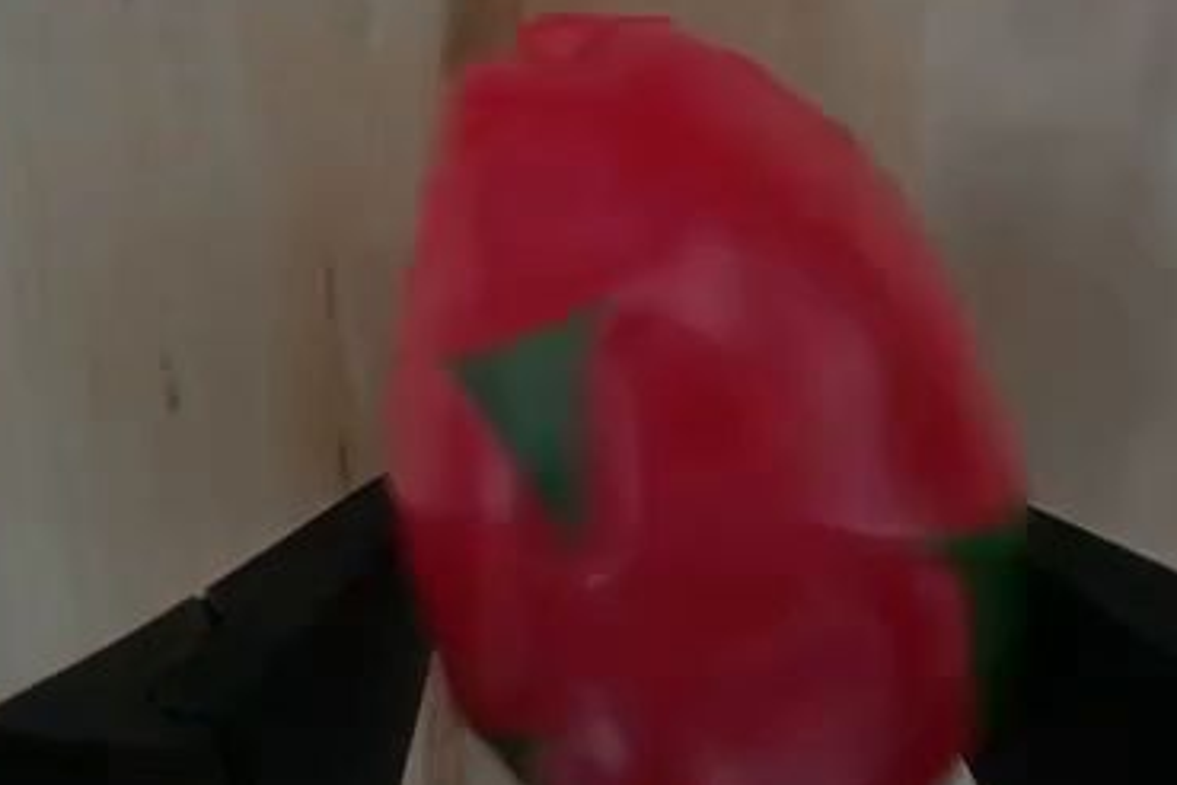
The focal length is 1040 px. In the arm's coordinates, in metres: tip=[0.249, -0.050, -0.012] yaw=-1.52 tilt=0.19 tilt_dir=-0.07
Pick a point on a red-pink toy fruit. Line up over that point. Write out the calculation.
Red-pink toy fruit: at (687, 448)
Spot straight below the gripper: (671, 521)
Gap right in the picture: about -0.004 m
Gap up in the picture: about 0.018 m
Picture right, in the arm's axes = (cos(yaw), sin(yaw)) = (cos(-1.52), sin(-1.52)) = (0.051, -0.999)
Picture up, in the arm's axes = (-sin(yaw), cos(yaw)) = (0.999, 0.051)
Move = gap right * picture right + gap up * picture up = -0.004 * (0.051, -0.999) + 0.018 * (0.999, 0.051) = (0.018, 0.005) m
New position = tip + move = (0.249, -0.050) + (0.018, 0.005) = (0.267, -0.045) m
Length of the move = sqrt(0.018^2 + 0.005^2) = 0.019 m
Lined up before moving (within 0.02 m)? 0.019 < 0.02, so yes
